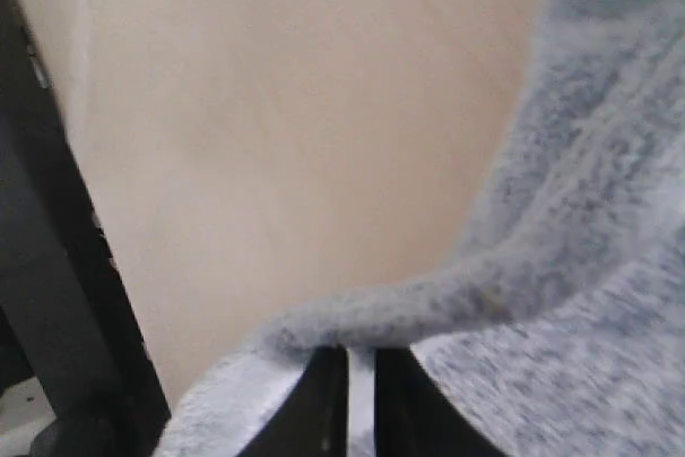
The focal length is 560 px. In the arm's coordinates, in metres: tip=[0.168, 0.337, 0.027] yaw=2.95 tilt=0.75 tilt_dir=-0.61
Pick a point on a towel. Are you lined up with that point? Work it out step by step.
Towel: at (604, 242)
Going straight down, the gripper lands at: (438, 345)
Offset right in the picture ≈ 0.039 m
Offset up in the picture ≈ 0.030 m
Picture right, in the arm's axes = (cos(yaw), sin(yaw)) = (cos(2.95), sin(2.95)) = (-0.982, 0.190)
Picture up, in the arm's axes = (-sin(yaw), cos(yaw)) = (-0.190, -0.982)
Move = offset right * picture right + offset up * picture up = 0.039 * (-0.982, 0.190) + 0.030 * (-0.190, -0.982) = (-0.044, -0.022) m
Goal = tip + move = (0.168, 0.337) + (-0.044, -0.022) = (0.124, 0.315) m
Length of the move = sqrt((-0.044)^2 + (-0.022)^2) = 0.049 m
Lined up (within 0.02 m)? 0.049 >= 0.02, so no
